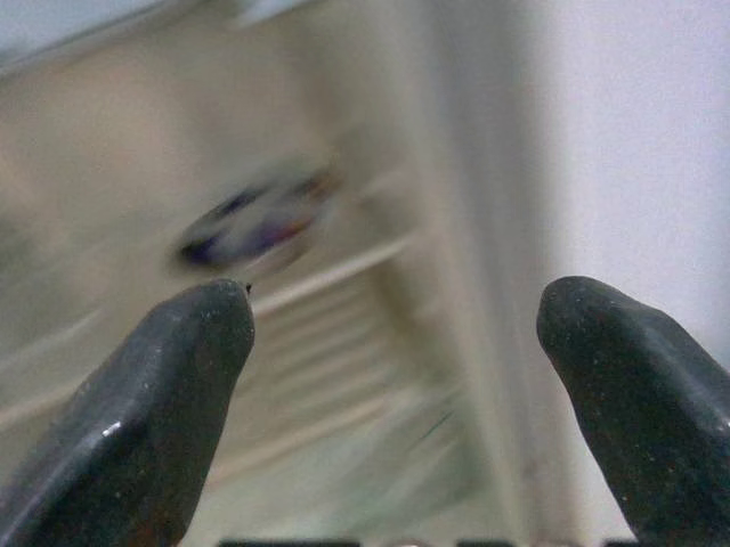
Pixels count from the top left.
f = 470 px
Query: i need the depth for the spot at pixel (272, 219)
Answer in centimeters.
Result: about 40.0 centimeters
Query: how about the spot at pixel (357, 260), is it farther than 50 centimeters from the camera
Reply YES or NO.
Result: NO
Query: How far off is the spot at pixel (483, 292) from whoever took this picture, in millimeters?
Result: about 288 millimeters
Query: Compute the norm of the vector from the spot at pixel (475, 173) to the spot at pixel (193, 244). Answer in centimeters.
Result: about 28.7 centimeters
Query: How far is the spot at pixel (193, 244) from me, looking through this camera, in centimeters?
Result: about 42.0 centimeters
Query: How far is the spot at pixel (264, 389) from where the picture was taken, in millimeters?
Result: about 517 millimeters
